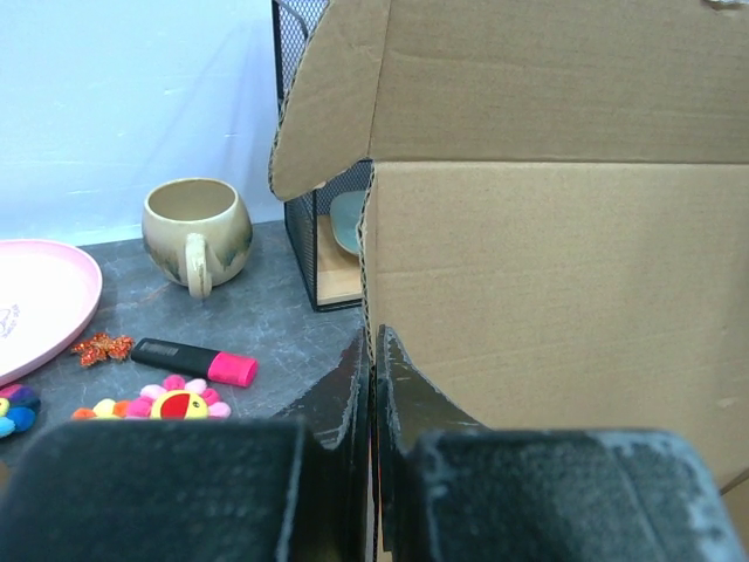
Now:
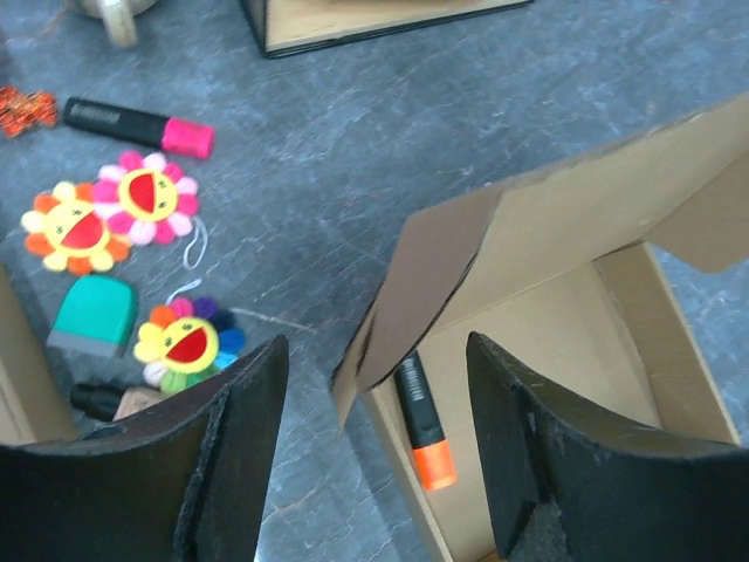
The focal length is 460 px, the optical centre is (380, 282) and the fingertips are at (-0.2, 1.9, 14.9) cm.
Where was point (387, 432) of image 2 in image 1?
out of view
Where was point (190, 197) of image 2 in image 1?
[219, 418]
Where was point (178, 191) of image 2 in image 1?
[209, 413]
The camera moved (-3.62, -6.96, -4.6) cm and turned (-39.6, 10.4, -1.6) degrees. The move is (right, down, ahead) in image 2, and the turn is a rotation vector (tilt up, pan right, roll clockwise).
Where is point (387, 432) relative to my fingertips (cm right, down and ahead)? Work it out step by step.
Match in image 1: out of view, so can't triangulate
Depth by eye ~ 30.6 cm
Right of the camera = (x - centre x) * depth / focal length = (387 - 380) * 30.6 / 460 = 0.5 cm
Down from the camera = (y - centre y) * depth / focal length = (432 - 282) * 30.6 / 460 = 10.0 cm
Offset = (right, down, depth) - fingertips = (0.5, 10.0, 30.6) - (-0.2, 1.9, 14.9) = (0.7, 8.1, 15.7) cm
Would the fingertips close on that exact spot? no
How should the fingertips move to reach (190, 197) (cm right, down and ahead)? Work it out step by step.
Match in image 1: (219, 418)
Lens distortion: small
Corrected for the turn = (219, 418) rotated by (39.6, -10.4, 1.6) degrees = (105, 75)
Shift in y = 75 - 197 = -122 px
Pixels from centre = 75 - 282 = -207 px
Depth = (focal length * move down - pixels from centre * move ahead) / shift = (460 * (-6.96) - (-207) * (-4.6)) / (-122) = (-3201.6 - 952.2) / (-122) = -4153.8 / (-122) = 34.0 cm
Right of the camera ~ -14.2 cm
Down from the camera ~ -6.3 cm
Offset = (right, down, depth) - fingertips = (-14.2, -6.3, 34.0) - (-0.2, 1.9, 14.9) = (-14.0, -8.2, 19.1) cm
Would the fingertips close on that exact spot? no
